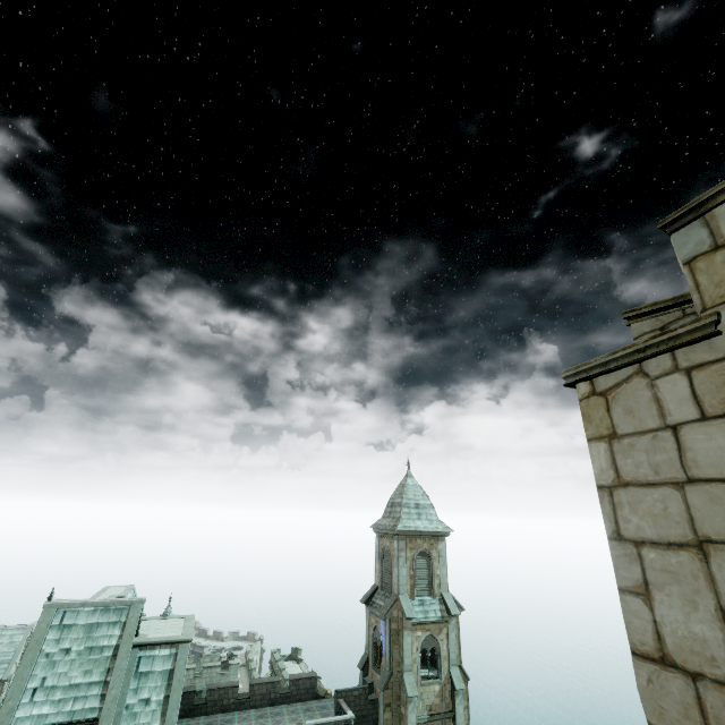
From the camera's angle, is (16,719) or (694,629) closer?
(694,629)

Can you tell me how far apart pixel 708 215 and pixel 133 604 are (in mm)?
32821

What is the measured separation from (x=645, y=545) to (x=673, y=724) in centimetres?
96

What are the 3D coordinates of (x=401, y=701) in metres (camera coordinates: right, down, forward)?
(2.92, 25.34, 27.08)

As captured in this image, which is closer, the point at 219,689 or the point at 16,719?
the point at 16,719

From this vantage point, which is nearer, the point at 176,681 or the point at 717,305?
the point at 717,305

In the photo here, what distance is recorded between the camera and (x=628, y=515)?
8.46 feet

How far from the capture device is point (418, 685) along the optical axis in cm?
2752

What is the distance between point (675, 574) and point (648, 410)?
1.04 meters

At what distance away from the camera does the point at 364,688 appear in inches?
1129

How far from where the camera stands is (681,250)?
2553mm

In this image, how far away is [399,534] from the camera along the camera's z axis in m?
31.6

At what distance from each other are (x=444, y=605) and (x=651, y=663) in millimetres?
34382

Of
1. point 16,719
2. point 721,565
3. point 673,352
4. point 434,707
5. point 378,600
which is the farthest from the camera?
point 378,600

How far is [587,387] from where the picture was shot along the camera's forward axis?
3039 mm

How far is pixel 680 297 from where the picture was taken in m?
3.39

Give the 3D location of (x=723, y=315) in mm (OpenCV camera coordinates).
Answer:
(2257, -294, 2268)

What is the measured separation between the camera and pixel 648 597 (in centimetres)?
238

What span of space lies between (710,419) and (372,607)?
3666 centimetres

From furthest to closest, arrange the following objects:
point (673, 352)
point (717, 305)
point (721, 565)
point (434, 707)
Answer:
1. point (434, 707)
2. point (673, 352)
3. point (717, 305)
4. point (721, 565)

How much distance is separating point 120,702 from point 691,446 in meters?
32.5

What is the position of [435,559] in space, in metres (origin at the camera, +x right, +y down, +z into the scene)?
(6.50, 17.49, 32.25)

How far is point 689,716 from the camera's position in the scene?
6.87ft
